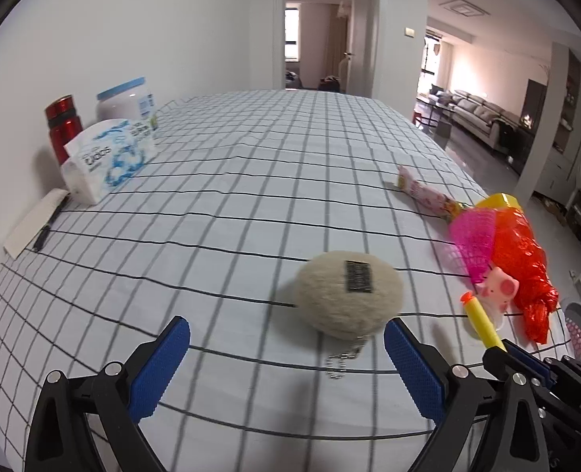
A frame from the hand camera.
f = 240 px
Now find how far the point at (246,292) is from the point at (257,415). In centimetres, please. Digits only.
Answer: 9.5
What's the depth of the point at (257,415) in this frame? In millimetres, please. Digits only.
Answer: 117
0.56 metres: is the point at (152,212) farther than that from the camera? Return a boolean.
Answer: false
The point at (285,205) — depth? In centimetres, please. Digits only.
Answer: 27.1
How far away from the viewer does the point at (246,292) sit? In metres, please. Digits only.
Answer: 0.185
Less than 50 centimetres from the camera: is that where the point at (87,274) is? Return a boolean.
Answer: true
